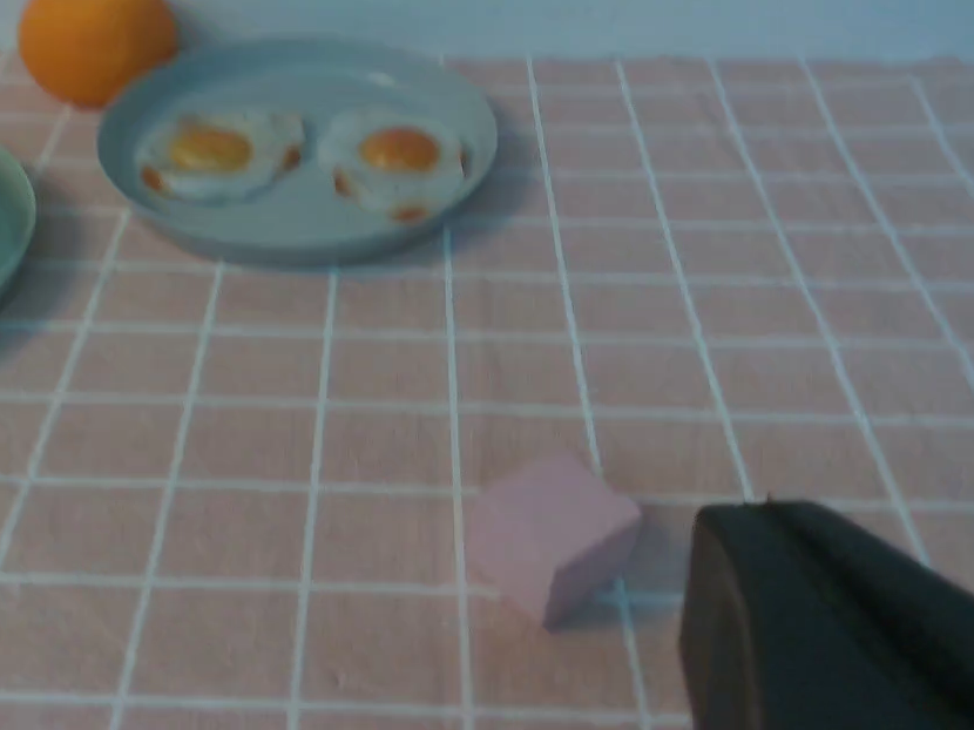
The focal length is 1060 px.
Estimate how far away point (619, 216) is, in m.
0.483
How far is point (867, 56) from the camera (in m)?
0.592
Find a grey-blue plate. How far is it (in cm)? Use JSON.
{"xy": [298, 227], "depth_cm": 47.5}
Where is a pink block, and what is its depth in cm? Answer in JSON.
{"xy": [554, 526], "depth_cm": 30.1}
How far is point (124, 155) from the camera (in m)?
0.510
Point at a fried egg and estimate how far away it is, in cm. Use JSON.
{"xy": [215, 156], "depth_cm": 50.6}
